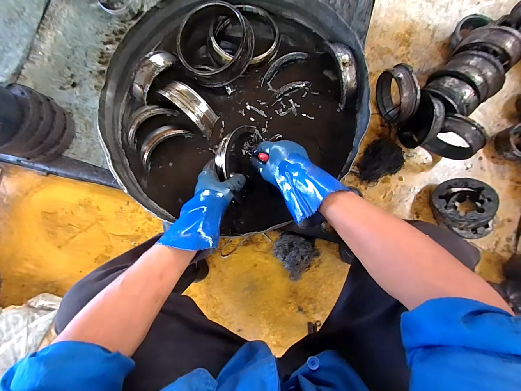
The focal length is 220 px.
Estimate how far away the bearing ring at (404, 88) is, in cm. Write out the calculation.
Edges: (398, 63), (398, 123)
True span ≈ 21.1 cm
Span in pixels = 123 - 63 = 60 px
Distance = focal length · true span / span in pixels = 220 · 21.1 / 60 = 77.4 cm
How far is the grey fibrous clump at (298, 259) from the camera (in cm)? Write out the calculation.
Edges: (314, 240), (287, 271)
True span ≈ 14.8 cm
Span in pixels = √((314 - 287)² + (271 - 240)²) = 41 px
Distance = focal length · true span / span in pixels = 220 · 14.8 / 41 = 79.4 cm
